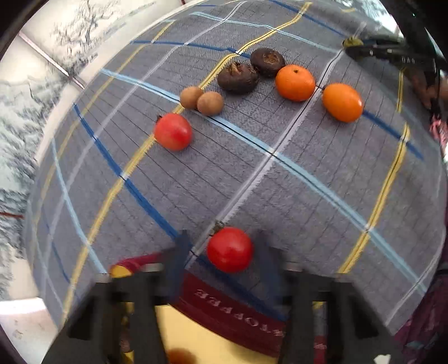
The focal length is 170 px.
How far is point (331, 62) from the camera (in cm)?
13.8
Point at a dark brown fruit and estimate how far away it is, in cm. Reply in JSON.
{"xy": [238, 77], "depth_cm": 12.9}
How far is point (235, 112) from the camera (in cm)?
14.7
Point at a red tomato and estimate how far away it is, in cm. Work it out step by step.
Position in the image: (229, 248)
Edge pixels: (215, 266), (246, 234)
Size in pixels = √((246 - 215)² + (266 - 234)²) = 45 px
True size ≈ 2.8 cm
Depth = focal length · true size / size in pixels = 170 · 2.8 / 45 = 10.6 cm
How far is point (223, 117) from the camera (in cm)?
14.8
